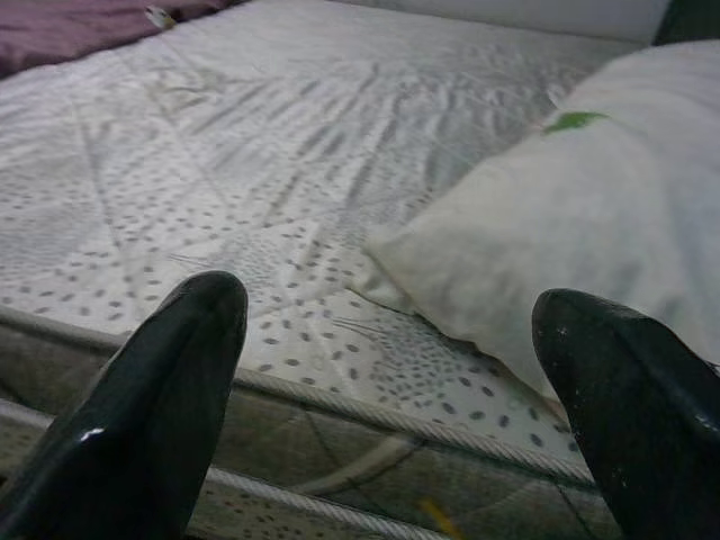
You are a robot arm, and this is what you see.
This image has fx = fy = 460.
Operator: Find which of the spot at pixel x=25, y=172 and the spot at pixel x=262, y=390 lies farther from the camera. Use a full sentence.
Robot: Depth comparison of the spot at pixel x=25, y=172 and the spot at pixel x=262, y=390: the farther is the spot at pixel x=25, y=172.
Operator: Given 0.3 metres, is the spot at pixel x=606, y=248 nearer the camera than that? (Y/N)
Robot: Y
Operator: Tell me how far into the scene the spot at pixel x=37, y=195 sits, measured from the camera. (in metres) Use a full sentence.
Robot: The camera is separated from the spot at pixel x=37, y=195 by 0.430 metres.
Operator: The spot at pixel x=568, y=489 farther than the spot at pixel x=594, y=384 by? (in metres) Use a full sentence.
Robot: From the camera, the spot at pixel x=568, y=489 is more distant than the spot at pixel x=594, y=384 by 0.181 metres.
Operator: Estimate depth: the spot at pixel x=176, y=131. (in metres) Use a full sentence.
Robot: The spot at pixel x=176, y=131 appears at a camera distance of 0.568 metres.
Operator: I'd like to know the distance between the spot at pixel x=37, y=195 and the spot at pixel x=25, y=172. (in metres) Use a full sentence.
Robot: The spot at pixel x=37, y=195 and the spot at pixel x=25, y=172 sit about 0.055 metres from each other.
